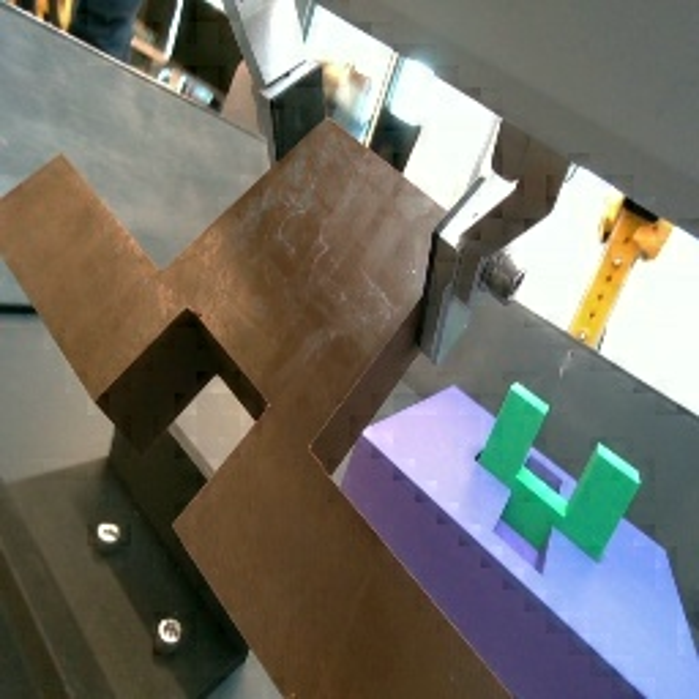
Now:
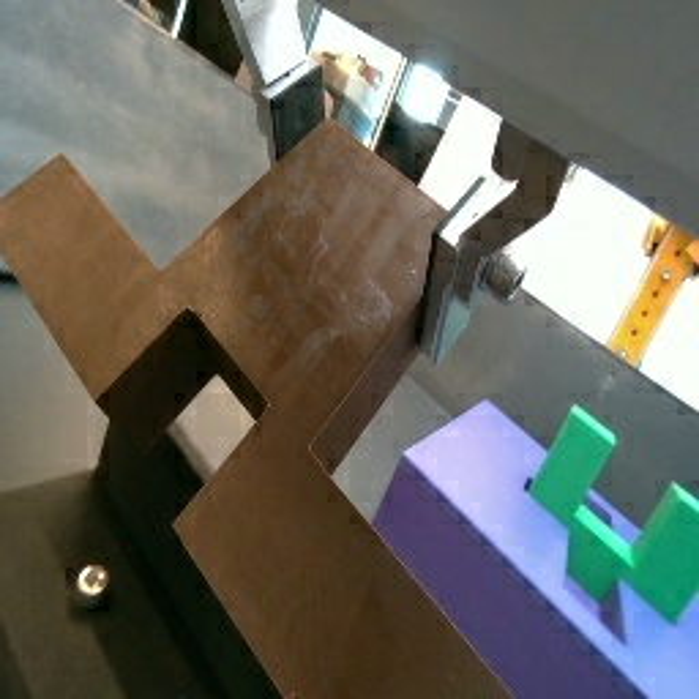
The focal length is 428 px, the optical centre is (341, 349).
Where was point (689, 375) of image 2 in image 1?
[643, 351]
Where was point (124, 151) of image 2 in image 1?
[121, 191]
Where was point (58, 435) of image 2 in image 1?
[77, 432]
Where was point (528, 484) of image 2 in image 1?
[479, 454]
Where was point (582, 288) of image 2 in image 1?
[547, 277]
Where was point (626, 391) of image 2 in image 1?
[583, 369]
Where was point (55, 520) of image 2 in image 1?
[78, 492]
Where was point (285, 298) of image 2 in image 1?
moved
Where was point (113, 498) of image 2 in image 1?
[121, 477]
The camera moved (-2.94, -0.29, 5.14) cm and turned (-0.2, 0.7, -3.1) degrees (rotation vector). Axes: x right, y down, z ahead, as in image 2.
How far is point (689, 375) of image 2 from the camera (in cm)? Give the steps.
Match in image 1: (643, 351)
Lens distortion: small
With the camera's turn undone = (643, 351) rotated by (0.2, -0.7, 3.1) degrees = (635, 366)
Parallax in x = 635 - 689 = -54 px
Pixels from centre = 635 - 341 = 294 px
Depth = (focal length * move right - pixels from centre * move ahead) / parallax = (428 * (-2.94) - 294 * 5.14) / (-54) = (-1258.32 - 1511.16) / (-54) = -2769.48 / (-54) = 51.3 cm
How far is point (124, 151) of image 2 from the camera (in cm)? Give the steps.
Match in image 1: (121, 191)
Lens distortion: small, but non-square pixels can throw off triangulation
Depth: about 35.7 cm
